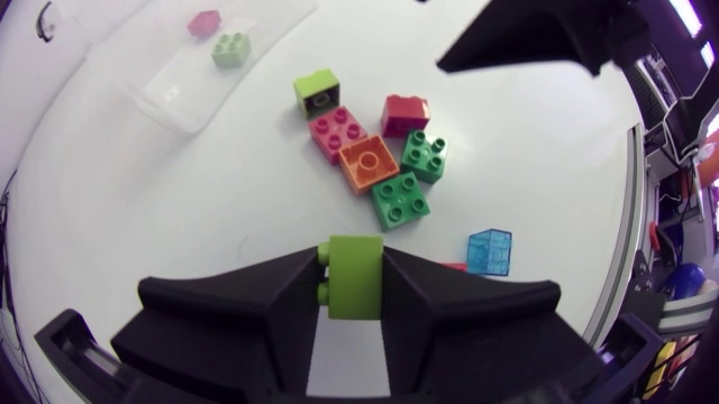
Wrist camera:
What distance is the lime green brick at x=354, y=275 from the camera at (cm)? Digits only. 8.7
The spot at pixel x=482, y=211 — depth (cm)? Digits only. 18.5
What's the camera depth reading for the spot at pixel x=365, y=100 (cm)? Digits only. 21.5
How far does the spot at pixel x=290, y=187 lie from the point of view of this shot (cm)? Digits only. 18.6
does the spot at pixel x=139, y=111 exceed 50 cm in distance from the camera Nope.
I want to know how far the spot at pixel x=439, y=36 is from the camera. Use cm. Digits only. 25.4
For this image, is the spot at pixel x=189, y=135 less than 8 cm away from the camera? Nope.
